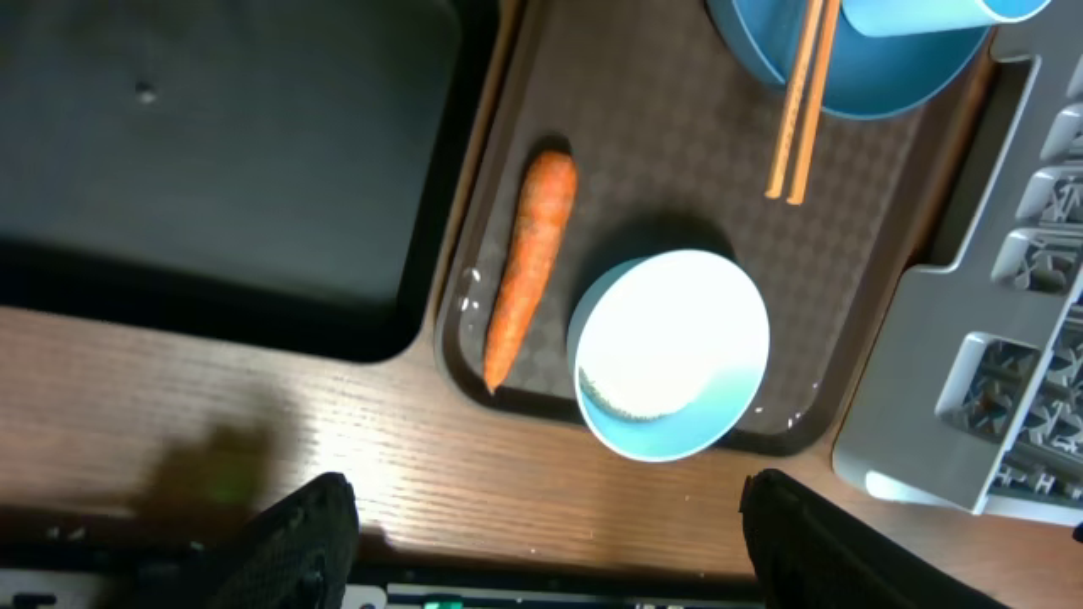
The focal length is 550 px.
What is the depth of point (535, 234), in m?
0.279
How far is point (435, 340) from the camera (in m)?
0.292
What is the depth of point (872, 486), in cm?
40.0
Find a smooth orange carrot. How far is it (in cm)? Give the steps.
Position in the image: (547, 197)
Endpoints: (500, 383), (558, 153)
Size in pixels = √((558 − 500)² + (383 − 153)²) = 237 px
Physical size ≈ 12.8 cm
Distance = focal length × physical size ÷ size in pixels = 550 × 12.8 ÷ 237 = 29.7 cm
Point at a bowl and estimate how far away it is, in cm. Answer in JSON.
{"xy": [674, 305], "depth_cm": 32.7}
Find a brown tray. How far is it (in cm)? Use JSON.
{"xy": [630, 83], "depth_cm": 30.3}
